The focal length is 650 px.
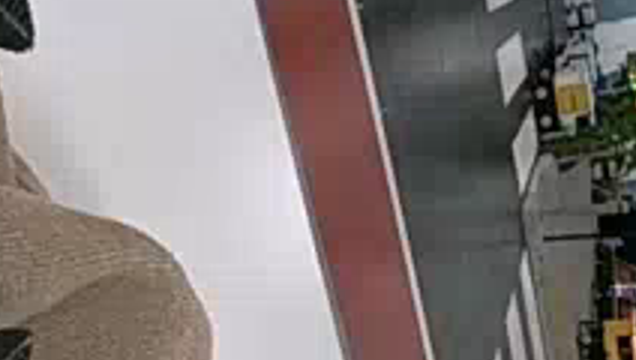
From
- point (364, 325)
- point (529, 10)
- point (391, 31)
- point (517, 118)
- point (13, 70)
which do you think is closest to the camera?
point (13, 70)

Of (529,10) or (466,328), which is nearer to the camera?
(466,328)

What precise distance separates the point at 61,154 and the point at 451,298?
3.86 meters

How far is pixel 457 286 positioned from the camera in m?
4.13

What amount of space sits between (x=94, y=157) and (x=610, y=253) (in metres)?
13.82

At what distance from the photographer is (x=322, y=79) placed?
2.62 metres

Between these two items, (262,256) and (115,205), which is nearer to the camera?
(115,205)

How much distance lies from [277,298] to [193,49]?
0.20 m

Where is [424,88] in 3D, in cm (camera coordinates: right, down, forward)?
(63.9, -55.7, 401.7)

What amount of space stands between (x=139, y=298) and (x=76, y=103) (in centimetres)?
16.5

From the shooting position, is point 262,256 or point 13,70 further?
point 262,256

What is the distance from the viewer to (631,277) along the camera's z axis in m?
12.92

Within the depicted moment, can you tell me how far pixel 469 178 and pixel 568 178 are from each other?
18.020 ft

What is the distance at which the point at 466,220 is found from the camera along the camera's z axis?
4568 mm

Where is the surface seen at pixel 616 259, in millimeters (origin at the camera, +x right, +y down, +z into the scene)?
(5807, 1561, 13005)

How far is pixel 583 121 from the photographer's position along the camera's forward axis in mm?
8639

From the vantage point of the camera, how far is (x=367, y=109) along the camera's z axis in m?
3.06

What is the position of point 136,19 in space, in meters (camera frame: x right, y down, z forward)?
(-0.114, -0.100, 0.400)

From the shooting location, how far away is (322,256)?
241.9cm

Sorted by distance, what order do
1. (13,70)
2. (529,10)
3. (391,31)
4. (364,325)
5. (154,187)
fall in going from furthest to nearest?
1. (529,10)
2. (391,31)
3. (364,325)
4. (154,187)
5. (13,70)

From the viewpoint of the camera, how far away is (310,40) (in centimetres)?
257.2

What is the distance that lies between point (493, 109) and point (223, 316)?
5.86 meters

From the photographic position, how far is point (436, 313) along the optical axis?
144.27 inches
